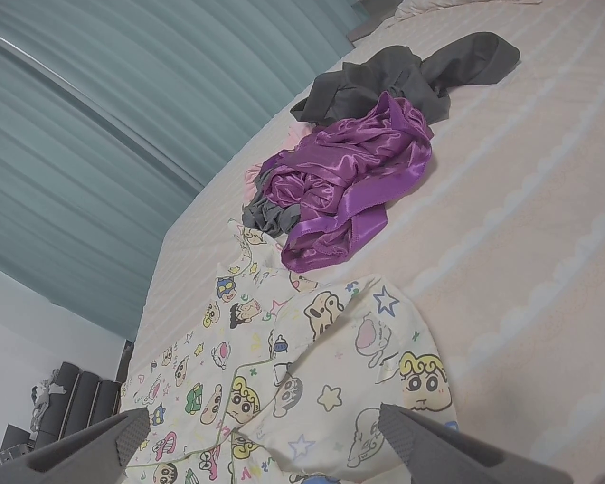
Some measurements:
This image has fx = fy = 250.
From the lens, the point at (162, 130) is about 1.279 meters away.
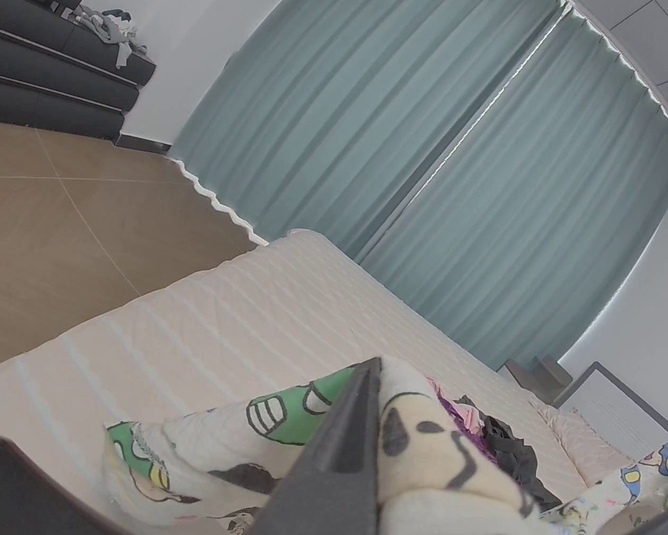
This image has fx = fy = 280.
From the lens, the point at (545, 352) is about 1.726 meters away.
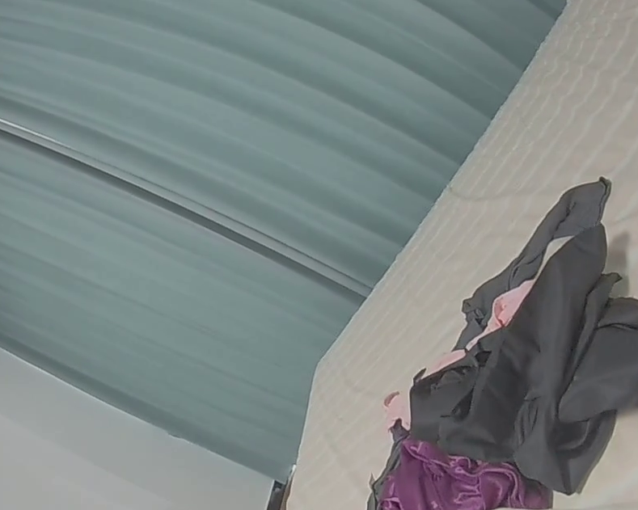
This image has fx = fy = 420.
From the lens, the point at (466, 160) is about 1.200 meters away.
